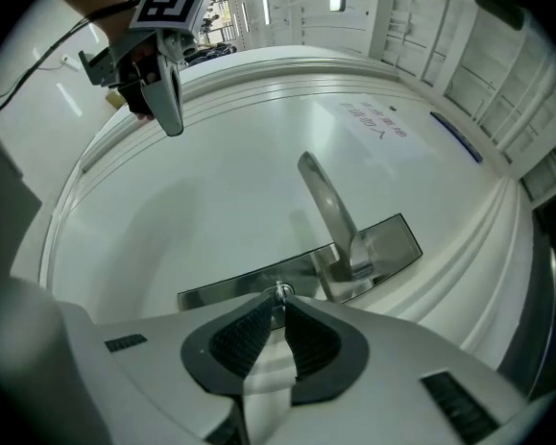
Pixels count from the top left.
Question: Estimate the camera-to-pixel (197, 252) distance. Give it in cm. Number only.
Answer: 18.4

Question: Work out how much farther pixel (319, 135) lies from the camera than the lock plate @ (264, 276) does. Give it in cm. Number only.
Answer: 10.4

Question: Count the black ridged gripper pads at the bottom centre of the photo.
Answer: There are two black ridged gripper pads.

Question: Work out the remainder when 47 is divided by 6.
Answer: The remainder is 5

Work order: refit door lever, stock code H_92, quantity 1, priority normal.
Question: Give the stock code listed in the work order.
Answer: The stock code is H_92.

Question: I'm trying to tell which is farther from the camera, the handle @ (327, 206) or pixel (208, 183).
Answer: pixel (208, 183)

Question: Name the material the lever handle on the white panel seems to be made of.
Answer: Shiny metal

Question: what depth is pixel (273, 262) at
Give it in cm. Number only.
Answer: 17.1

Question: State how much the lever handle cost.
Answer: I can't tell the handle's price from a photo.

